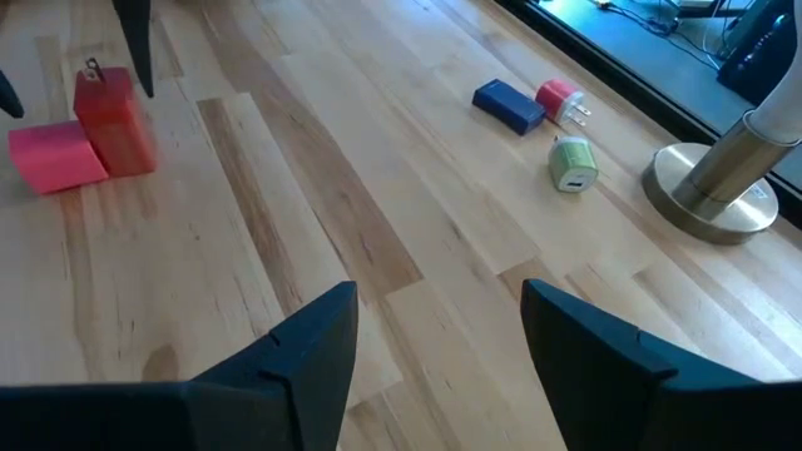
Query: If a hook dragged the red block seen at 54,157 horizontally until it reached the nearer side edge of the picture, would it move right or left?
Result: left
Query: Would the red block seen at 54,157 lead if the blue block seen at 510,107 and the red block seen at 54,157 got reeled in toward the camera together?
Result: yes
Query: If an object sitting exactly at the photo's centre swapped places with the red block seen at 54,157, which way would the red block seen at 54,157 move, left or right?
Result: right
